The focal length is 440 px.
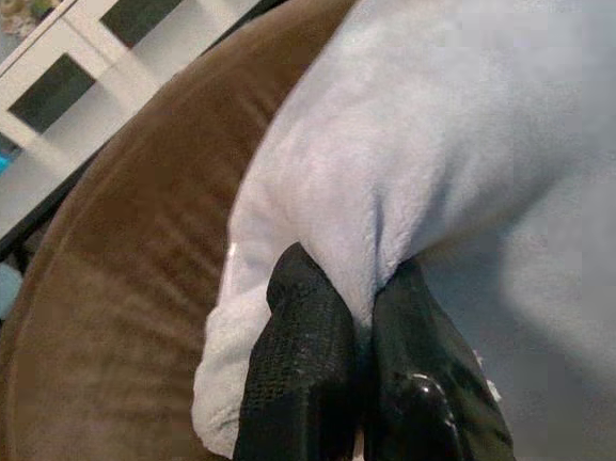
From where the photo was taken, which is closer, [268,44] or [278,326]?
[278,326]

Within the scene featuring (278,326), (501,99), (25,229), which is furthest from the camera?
(25,229)

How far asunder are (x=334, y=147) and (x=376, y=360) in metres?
0.04

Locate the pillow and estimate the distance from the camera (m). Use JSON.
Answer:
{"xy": [448, 160], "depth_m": 0.082}

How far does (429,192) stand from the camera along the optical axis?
0.256ft

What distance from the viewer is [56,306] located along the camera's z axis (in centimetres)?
52.1

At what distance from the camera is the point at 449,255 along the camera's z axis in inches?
3.93

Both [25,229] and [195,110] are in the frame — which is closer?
[195,110]

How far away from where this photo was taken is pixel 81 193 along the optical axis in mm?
569

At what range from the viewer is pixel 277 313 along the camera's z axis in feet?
0.23

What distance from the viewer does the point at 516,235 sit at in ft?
0.34

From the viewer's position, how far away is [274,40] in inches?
20.11

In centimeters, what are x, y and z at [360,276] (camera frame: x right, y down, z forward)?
(0.9, 0.8, 7.1)

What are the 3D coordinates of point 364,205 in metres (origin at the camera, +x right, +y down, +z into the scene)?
(0.010, -0.004, 0.075)

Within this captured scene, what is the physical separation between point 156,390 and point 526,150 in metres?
0.54

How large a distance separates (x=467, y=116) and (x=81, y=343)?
537 millimetres

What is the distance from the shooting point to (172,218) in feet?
1.78
